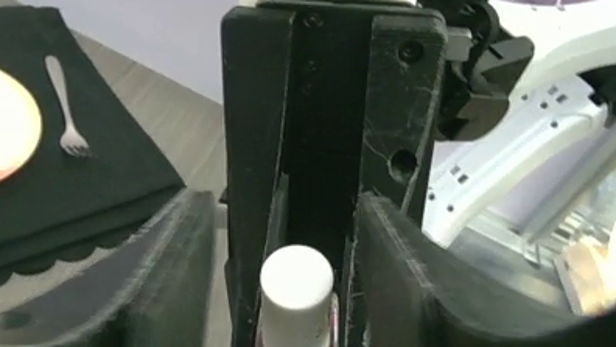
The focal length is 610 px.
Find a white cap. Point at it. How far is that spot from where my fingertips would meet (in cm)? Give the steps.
Where the fingertips would meet: pixel (284, 207), depth ≈ 14.9 cm
White cap: pixel (294, 277), depth ≈ 13.0 cm
Forward = object depth - fingertip depth = 13.0 - 14.9 = -1.9 cm
Right of the fingertips ≈ 0.3 cm
Down from the fingertips ≈ 1.3 cm
Distance = √(forward² + right² + down²) = √((-1.9)² + 0.3² + 1.3²) = 2.3 cm
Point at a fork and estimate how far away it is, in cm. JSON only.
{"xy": [73, 143], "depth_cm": 63.1}
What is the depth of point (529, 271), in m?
0.806
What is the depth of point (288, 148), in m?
0.188
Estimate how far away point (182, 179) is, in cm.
65.9
